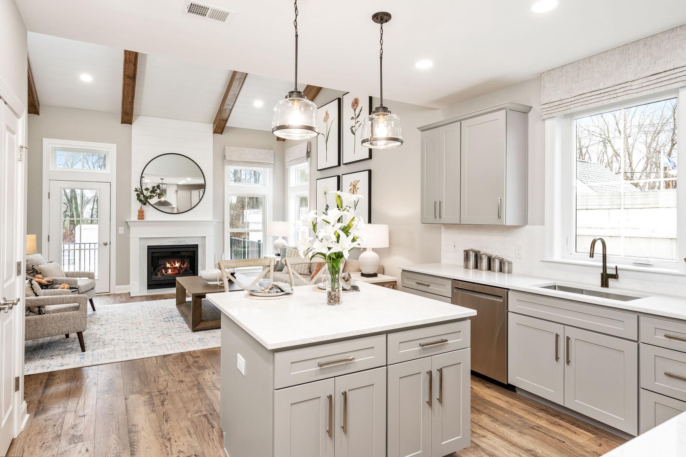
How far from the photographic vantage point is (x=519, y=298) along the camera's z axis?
3062mm

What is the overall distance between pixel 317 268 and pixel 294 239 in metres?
2.39

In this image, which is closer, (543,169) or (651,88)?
(651,88)

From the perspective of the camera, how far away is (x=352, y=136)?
580cm

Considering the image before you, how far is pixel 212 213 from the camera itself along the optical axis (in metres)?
7.48

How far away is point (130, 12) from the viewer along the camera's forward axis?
2.46 m

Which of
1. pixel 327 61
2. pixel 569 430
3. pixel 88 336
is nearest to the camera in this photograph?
pixel 569 430

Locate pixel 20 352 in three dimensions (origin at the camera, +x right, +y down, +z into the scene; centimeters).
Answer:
(-209, 80, 258)

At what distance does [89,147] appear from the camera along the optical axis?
649cm

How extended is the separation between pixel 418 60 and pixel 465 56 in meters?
0.36

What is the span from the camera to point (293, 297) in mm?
2536

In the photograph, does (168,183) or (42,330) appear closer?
(42,330)

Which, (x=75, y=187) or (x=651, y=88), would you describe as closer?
(x=651, y=88)

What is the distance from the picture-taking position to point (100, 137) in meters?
6.57

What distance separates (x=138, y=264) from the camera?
682 centimetres

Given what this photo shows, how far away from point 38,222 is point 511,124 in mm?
6877

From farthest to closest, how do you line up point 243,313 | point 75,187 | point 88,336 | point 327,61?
1. point 75,187
2. point 88,336
3. point 327,61
4. point 243,313

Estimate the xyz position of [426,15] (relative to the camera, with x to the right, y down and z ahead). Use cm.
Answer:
(53, -135, 252)

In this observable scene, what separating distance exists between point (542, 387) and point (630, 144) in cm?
194

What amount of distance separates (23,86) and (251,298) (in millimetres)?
2148

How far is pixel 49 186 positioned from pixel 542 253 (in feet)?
23.0

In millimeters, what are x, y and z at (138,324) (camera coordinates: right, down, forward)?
(-2560, 1194, 5003)

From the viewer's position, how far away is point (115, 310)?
5635mm
